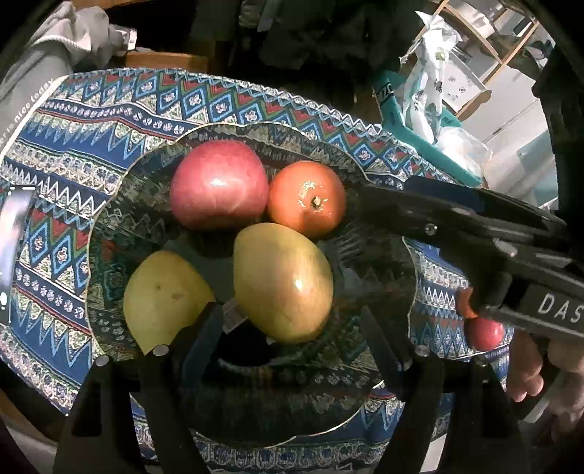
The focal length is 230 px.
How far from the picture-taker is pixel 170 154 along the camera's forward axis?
15.2 cm

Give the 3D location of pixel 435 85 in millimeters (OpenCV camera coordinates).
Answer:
(314, -349, 312)

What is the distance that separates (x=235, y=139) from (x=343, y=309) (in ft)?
0.567

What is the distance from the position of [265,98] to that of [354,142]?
0.123 m

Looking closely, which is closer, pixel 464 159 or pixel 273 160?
pixel 273 160

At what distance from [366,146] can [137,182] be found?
25.8 centimetres

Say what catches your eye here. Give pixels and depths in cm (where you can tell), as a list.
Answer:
- glass bowl (110, 226)
- mango (283, 283): 12.3 cm
- apple (219, 184): 12.9 cm

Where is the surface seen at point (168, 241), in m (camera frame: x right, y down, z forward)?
(-0.104, -0.004, 0.172)

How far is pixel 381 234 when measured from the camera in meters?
0.180

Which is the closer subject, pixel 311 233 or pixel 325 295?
pixel 325 295

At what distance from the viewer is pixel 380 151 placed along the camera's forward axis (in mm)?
246

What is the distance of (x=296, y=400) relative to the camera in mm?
152

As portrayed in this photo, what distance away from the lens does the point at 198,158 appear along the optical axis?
0.128 meters

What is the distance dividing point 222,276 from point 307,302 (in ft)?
0.268

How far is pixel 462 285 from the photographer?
271 mm

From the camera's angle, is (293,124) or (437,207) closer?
(437,207)

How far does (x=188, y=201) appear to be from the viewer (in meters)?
0.127

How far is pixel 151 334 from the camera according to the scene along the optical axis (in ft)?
0.318
